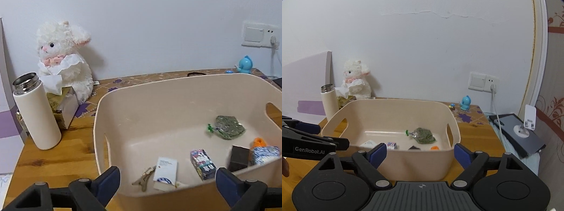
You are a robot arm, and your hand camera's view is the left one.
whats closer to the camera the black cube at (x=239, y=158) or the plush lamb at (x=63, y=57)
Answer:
the black cube
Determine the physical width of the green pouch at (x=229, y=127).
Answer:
~6 cm
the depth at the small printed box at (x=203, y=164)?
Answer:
~30 cm
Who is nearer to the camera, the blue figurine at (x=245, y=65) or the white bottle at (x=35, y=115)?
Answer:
the white bottle
